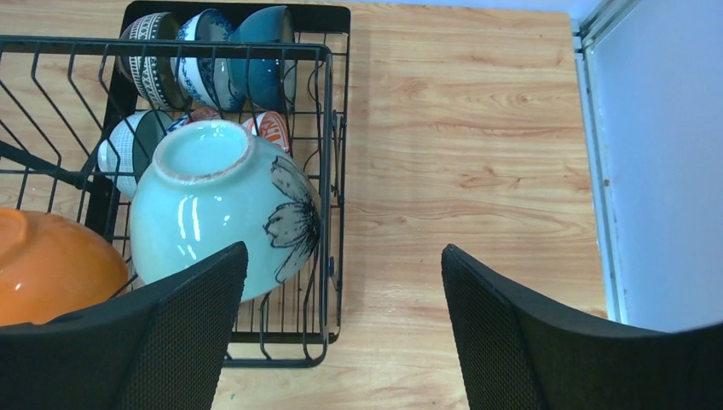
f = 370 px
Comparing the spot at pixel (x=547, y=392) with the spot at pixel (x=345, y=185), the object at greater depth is the spot at pixel (x=345, y=185).
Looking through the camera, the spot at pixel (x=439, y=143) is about 19.9 in away.
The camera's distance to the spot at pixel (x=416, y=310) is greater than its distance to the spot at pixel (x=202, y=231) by 10.6 in.
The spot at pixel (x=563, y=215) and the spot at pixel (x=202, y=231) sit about 18.3 in from each other.
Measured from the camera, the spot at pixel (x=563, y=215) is 19.2 in away.
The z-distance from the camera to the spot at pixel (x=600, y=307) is 18.2 in.
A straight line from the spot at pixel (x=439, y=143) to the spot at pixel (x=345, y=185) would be 5.6 in long.
